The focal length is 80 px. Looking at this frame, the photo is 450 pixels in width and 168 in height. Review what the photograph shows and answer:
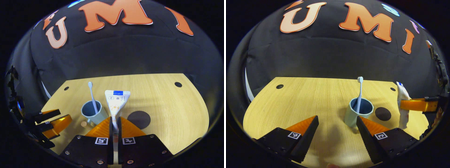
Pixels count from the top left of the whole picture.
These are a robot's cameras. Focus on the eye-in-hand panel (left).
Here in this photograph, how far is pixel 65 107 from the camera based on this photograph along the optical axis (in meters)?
0.353

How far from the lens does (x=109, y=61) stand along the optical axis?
44.8 centimetres

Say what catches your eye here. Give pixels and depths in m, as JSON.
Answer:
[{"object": "toothpaste", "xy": [117, 101], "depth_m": 0.137}, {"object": "booth wall", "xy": [127, 53], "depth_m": 0.384}, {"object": "worktop", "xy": [174, 111], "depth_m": 0.198}]

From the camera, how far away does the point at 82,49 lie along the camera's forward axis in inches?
16.14

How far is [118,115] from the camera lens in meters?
0.136

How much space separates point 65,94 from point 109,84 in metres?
0.337

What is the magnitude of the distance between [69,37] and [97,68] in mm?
340

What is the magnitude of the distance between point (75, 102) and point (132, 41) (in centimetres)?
48.9

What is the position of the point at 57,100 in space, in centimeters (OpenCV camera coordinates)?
(-39.6, 13.4, 42.8)

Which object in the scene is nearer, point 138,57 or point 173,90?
point 173,90

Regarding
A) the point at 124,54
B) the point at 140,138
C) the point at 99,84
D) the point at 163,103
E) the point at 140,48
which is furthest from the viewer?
the point at 99,84

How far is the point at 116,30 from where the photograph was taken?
0.289 meters

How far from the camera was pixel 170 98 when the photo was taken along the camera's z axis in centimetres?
26.0

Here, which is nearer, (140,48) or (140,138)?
(140,138)

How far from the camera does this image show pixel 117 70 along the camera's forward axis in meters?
0.488

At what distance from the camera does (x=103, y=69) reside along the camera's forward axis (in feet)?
1.650

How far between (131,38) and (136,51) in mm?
88

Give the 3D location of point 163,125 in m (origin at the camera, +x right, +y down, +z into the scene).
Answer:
(0.177, 0.161, 0.175)
